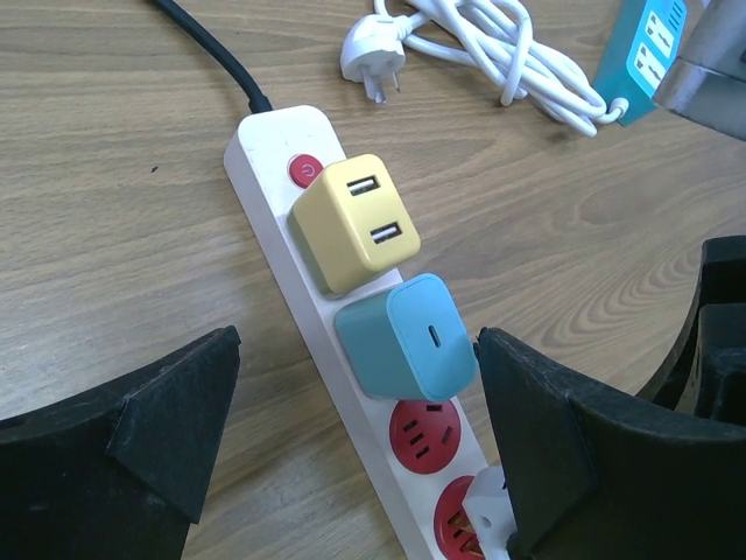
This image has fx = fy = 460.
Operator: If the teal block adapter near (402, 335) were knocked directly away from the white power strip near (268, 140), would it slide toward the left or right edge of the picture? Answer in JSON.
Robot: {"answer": "right"}
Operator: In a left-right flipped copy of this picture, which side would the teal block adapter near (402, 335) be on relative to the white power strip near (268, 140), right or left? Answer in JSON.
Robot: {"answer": "left"}
